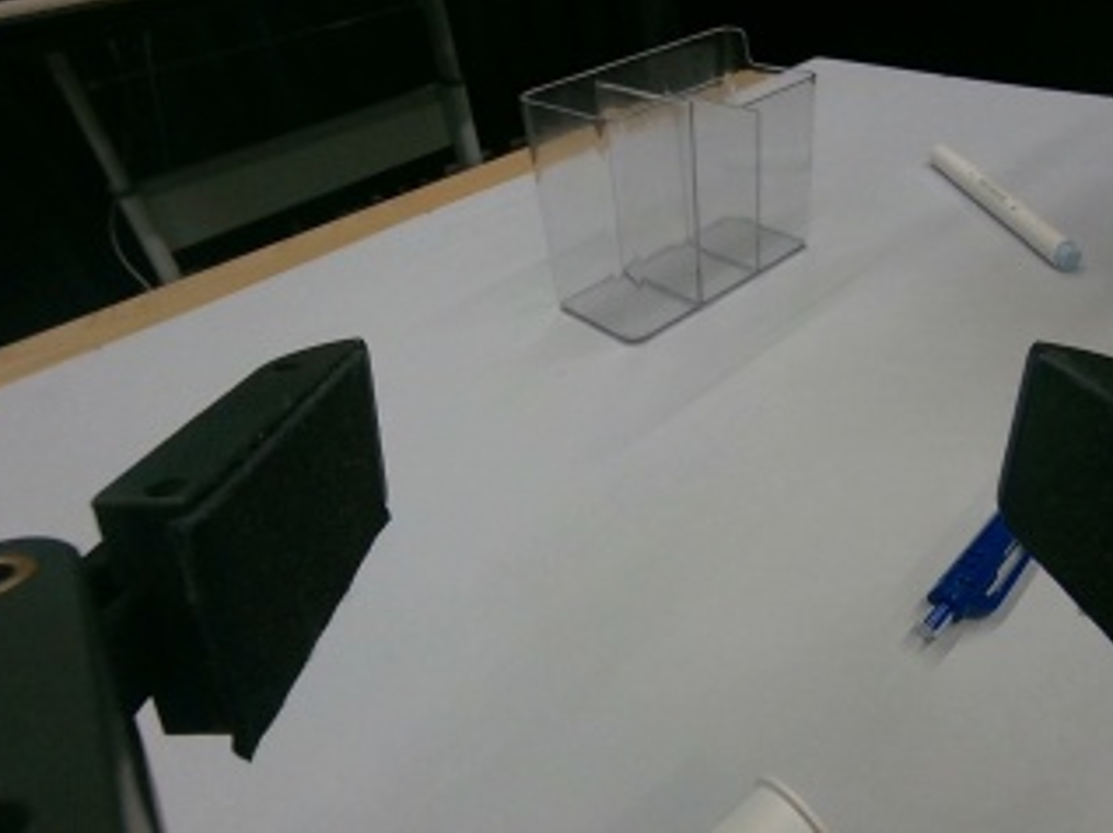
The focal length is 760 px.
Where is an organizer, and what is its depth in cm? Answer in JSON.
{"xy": [670, 134], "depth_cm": 30.0}
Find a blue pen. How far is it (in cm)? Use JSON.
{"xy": [967, 593], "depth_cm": 21.1}
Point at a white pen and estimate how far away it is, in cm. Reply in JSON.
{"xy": [1041, 236], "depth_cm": 36.1}
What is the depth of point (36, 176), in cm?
139.5
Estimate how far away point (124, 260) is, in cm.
155.5
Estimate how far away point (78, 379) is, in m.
0.372
